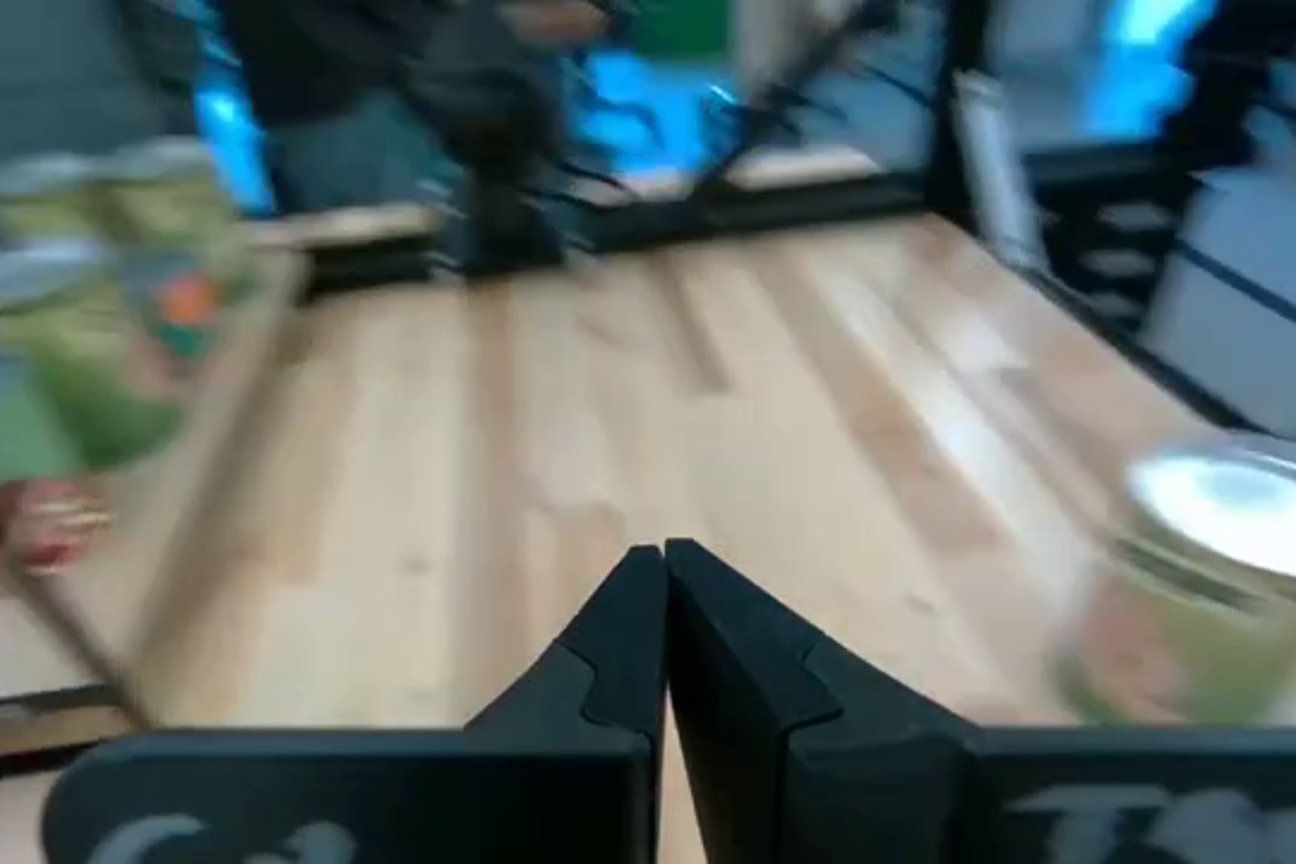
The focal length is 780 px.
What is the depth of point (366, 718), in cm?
31.6
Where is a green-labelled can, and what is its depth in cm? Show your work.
Location: (176, 207)
Endpoints: (132, 244), (233, 204)
Size in pixels = sqrt((233 - 132)^2 + (244 - 204)^2) = 109 px
True size ≈ 6.6 cm
Distance from the camera = focal length * true size / size in pixels = 780 * 6.6 / 109 = 47.2 cm
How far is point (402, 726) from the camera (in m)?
0.319
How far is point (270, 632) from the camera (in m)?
0.356
